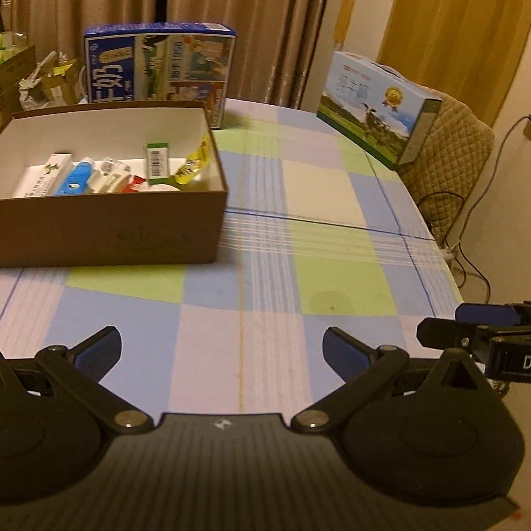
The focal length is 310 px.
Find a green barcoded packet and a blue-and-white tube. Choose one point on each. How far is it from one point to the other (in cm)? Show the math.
Green barcoded packet: at (157, 163), depth ≈ 39.2 cm
Blue-and-white tube: at (78, 178), depth ≈ 42.9 cm
Difference in the image plane ≈ 13.5 cm
Depth difference = 42.9 − 39.2 = 3.7 cm
Total distance = √(difference in the image plane² + depth difference²) = √(13.5² + 3.7²) = 14.0 cm
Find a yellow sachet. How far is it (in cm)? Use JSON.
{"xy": [195, 163], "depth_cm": 43.4}
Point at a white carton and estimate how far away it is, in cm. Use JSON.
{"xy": [41, 180], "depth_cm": 42.6}
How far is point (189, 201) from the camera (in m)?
0.314
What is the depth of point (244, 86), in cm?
155.6
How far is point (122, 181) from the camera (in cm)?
44.8
